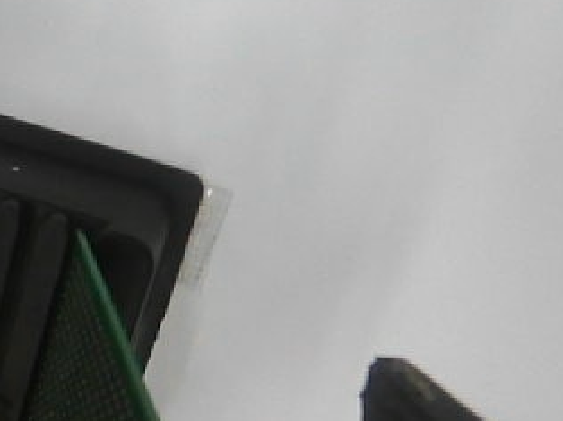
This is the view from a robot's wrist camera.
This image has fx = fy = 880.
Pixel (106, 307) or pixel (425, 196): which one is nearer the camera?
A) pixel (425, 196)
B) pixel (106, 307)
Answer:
B
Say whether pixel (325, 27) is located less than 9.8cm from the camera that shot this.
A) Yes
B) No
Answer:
B
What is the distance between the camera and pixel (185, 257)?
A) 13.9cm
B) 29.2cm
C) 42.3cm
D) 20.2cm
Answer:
D
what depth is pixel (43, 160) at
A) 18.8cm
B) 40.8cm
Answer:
A
